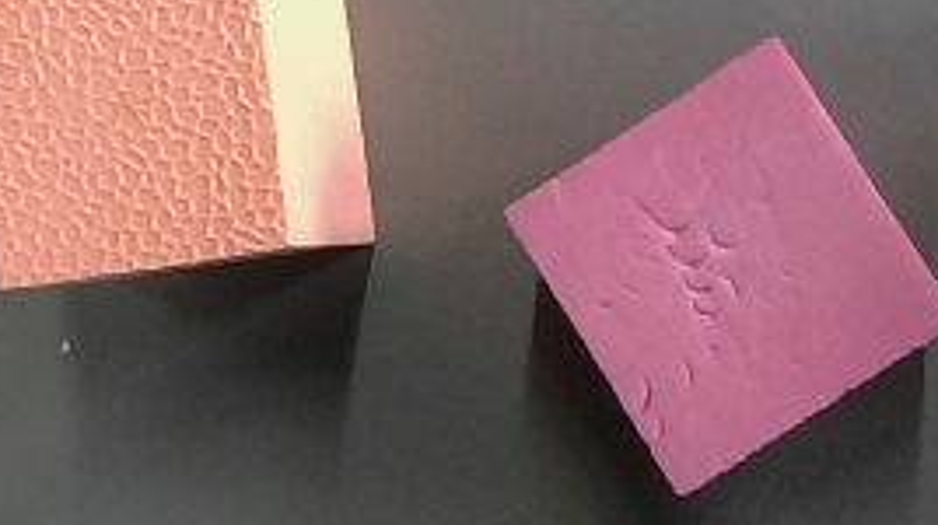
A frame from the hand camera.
If the magenta cube located at x=729, y=264 were shoved sideways into the orange cube located at x=162, y=159, which side of the magenta cube located at x=729, y=264 would take the hit, left or right, as the camera sees it?
Left
Suppose someone mistakenly exchanged the positions of the magenta cube located at x=729, y=264 and the orange cube located at x=162, y=159. Would the orange cube located at x=162, y=159 end up on the right or left of the magenta cube located at x=729, y=264 from this camera's view?
Right
